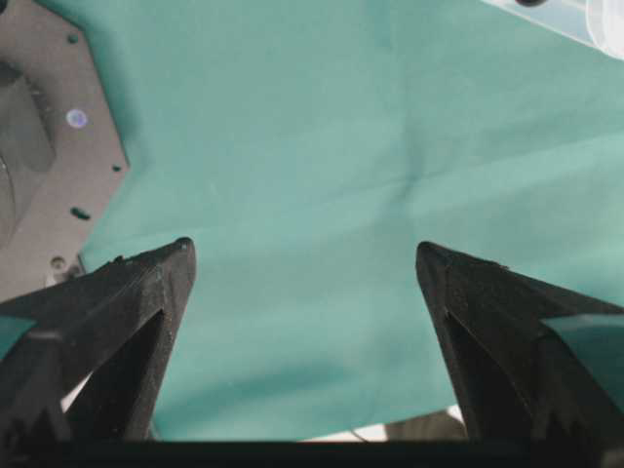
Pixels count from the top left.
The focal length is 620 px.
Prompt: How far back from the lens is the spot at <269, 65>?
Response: 15.0 in from the camera.

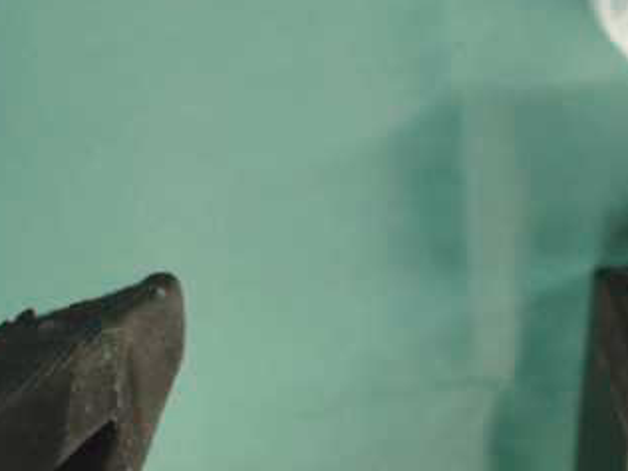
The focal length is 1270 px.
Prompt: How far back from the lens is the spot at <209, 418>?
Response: 16.3 in from the camera.

